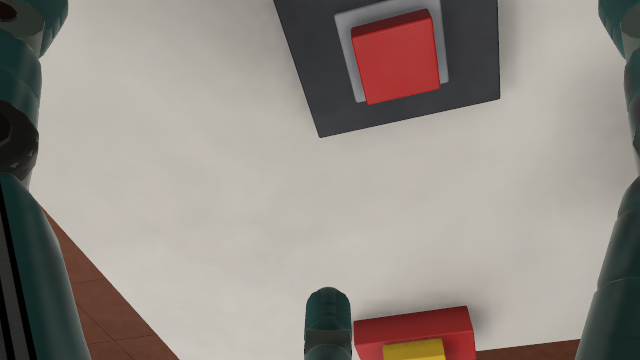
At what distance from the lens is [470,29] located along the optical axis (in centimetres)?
31.4

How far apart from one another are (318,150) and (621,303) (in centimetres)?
36.8

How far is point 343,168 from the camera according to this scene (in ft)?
1.42

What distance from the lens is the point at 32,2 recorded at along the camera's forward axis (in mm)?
95

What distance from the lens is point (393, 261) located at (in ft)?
1.69

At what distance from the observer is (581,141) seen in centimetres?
40.6

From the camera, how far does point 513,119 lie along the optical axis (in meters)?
0.39

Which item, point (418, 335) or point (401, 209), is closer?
point (401, 209)

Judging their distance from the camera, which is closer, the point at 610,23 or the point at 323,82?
the point at 610,23

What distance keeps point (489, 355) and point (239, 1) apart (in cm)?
209.0

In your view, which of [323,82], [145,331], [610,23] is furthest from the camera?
[145,331]

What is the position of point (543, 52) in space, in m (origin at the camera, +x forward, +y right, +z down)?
(0.354, 0.173, -0.099)

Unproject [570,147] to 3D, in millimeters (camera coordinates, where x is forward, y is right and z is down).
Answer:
(411, 225, -29)

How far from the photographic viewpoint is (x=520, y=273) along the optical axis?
52.4 cm

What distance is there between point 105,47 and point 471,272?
0.43 m

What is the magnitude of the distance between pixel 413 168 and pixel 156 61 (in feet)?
0.80

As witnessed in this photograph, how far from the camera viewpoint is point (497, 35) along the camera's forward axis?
31.6cm

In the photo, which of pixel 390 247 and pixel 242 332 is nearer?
pixel 390 247

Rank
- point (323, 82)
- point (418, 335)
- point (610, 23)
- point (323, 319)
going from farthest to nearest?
point (418, 335), point (323, 82), point (323, 319), point (610, 23)

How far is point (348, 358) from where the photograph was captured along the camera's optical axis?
15.6cm

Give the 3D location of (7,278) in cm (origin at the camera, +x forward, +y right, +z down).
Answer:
(5.5, -3.8, 1.2)

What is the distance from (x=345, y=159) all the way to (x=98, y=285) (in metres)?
1.66

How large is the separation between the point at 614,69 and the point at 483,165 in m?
0.13
